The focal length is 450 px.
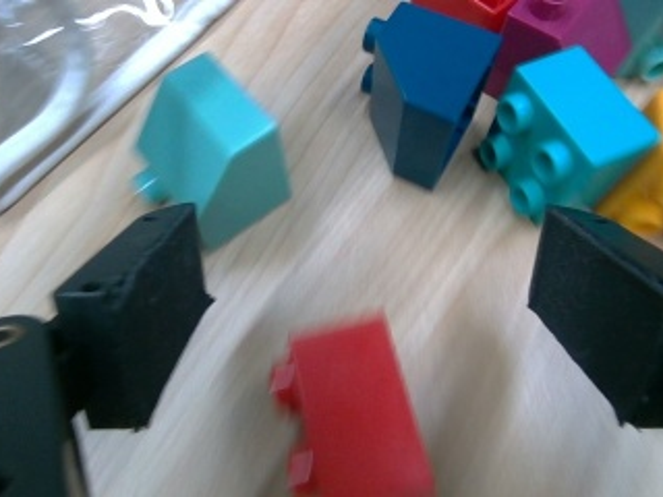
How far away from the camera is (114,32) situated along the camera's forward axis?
0.519ft

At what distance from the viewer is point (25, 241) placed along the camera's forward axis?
12.8 cm

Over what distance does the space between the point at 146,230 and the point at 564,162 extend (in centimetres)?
9.1

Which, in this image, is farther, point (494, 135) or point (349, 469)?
point (494, 135)

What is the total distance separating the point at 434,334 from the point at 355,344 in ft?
0.098

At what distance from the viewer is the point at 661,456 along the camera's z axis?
10.1 cm

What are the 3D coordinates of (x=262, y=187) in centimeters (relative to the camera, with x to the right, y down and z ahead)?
(-1.8, -1.6, 11.7)

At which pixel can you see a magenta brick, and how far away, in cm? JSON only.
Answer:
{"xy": [564, 32], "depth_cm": 11.7}

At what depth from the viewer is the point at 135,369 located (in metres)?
0.071

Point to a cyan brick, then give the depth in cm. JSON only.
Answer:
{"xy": [564, 129], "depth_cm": 10.0}

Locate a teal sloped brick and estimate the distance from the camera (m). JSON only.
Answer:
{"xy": [214, 145], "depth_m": 0.103}

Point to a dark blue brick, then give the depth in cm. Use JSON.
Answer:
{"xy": [425, 94], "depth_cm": 10.5}

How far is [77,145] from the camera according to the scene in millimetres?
141

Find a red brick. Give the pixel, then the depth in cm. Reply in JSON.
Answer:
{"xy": [353, 413], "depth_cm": 8.7}

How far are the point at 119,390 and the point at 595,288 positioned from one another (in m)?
0.078

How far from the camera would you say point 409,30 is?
11.4cm

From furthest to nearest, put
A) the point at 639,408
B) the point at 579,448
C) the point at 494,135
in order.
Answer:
the point at 494,135
the point at 579,448
the point at 639,408

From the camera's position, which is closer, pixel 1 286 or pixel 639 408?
pixel 639 408

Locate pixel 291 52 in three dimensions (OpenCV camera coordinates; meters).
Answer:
(-0.014, -0.067, 0.155)

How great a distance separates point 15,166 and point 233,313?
0.249 feet

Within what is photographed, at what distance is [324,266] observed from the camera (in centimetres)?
12.3

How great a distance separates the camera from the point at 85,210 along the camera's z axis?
0.132 m
